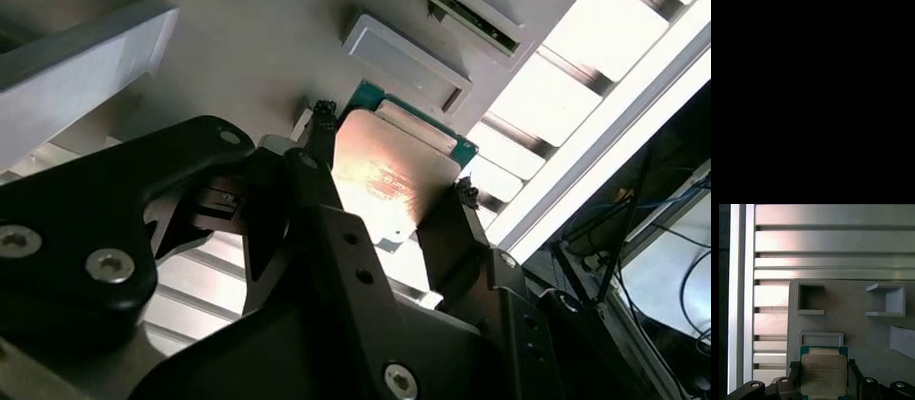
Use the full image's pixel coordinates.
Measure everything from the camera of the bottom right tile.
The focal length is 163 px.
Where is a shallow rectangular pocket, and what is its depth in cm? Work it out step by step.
Location: (821, 339)
Edge pixels: (799, 338), (843, 339)
Size in the image = sqrt((843 - 799)**2 + (339 - 338)**2) = 44 px
Actual size ~ 5.7 cm
Distance from the camera = focal length * actual size / size in the image = 163 * 5.7 / 44 = 21.1 cm
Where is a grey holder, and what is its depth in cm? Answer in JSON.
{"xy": [867, 327], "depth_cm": 22.2}
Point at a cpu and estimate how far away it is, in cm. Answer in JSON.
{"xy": [823, 373], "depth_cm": 14.9}
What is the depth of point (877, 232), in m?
0.234
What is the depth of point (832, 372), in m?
0.149
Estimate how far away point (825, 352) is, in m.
0.156
